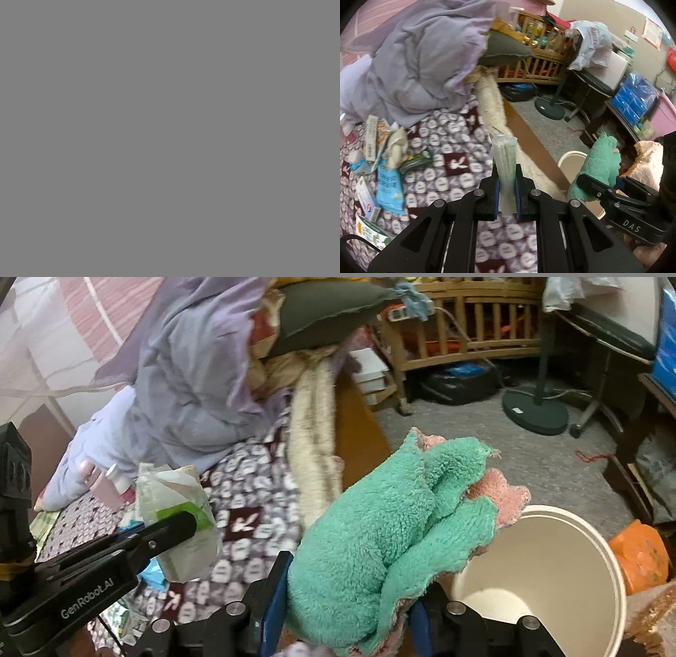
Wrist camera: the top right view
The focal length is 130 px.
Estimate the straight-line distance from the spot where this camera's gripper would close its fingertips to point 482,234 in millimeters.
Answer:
130

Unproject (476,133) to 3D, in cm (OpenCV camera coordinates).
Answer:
(-6.4, -0.8, 27.2)

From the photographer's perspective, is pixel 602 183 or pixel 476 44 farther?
pixel 476 44

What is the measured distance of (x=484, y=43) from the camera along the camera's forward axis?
206 millimetres

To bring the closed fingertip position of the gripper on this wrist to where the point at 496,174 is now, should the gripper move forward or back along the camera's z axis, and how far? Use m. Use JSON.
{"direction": "back", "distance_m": 0.034}

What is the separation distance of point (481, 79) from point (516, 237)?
1.217ft

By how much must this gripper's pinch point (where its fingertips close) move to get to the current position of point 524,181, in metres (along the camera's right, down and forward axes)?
(0.013, -0.002, -0.041)

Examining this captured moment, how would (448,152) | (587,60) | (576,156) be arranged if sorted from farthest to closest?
(587,60) → (576,156) → (448,152)

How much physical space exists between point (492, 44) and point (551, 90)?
4.534ft

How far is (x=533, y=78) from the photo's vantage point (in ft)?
3.62

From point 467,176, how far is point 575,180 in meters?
0.18

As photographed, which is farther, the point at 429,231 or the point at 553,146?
the point at 553,146

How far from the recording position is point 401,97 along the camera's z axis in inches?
8.40

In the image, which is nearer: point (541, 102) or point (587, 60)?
point (587, 60)

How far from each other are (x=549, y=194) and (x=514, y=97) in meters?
1.04

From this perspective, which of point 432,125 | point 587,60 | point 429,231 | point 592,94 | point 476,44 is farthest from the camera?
point 592,94

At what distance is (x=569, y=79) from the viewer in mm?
1334

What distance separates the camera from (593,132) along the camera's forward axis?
94.2 cm

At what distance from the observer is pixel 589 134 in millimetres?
978

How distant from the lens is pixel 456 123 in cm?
28.5

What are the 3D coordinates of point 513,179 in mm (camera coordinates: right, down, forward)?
(6, 33, 97)

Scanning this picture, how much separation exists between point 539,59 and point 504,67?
1.065 ft

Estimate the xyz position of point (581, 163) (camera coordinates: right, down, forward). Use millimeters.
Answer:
(300, 105, 446)

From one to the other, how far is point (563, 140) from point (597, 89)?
533mm

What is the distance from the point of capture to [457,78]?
234mm

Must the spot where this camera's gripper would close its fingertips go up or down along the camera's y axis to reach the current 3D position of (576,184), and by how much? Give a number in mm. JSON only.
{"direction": "down", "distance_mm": 24}

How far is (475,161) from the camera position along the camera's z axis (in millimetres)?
258
